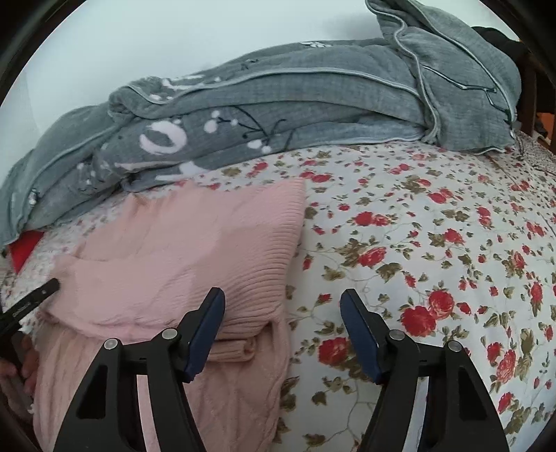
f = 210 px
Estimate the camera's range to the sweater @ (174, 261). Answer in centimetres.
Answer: approx. 17.2 centimetres
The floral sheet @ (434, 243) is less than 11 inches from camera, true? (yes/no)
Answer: yes
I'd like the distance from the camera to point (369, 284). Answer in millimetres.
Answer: approx. 131 millimetres
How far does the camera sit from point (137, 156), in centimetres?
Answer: approx. 30.5 centimetres
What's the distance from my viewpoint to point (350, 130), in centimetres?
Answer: approx. 29.6 centimetres
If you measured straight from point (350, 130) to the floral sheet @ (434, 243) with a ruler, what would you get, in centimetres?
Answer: approx. 23.2 centimetres
